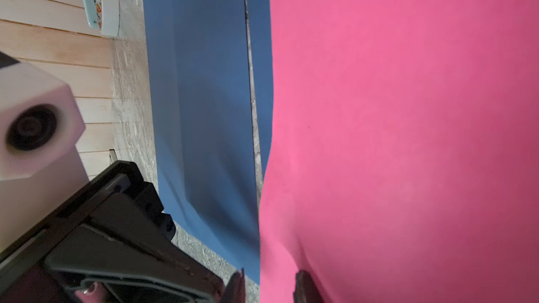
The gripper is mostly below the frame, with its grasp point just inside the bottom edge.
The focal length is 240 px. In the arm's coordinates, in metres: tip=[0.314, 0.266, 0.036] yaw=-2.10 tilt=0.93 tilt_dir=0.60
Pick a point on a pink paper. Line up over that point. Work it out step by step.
Pink paper: at (497, 83)
Going straight down, the gripper lands at: (305, 269)
Error right in the image ≈ 0.059 m
Error up in the image ≈ 0.068 m
Image right, in the arm's axes = (cos(yaw), sin(yaw)) = (cos(-2.10), sin(-2.10)) = (-0.505, -0.863)
Image up, in the arm's axes = (-sin(yaw), cos(yaw)) = (0.863, -0.505)
Move = error right × image right + error up × image up = 0.059 × (-0.505, -0.863) + 0.068 × (0.863, -0.505) = (0.029, -0.085) m
Goal = tip + move = (0.314, 0.266) + (0.029, -0.085) = (0.343, 0.181) m
Distance to move = √(0.029² + (-0.085)²) = 0.090 m
Already lined up (within 0.02 m)? 0.090 ≥ 0.02, so no
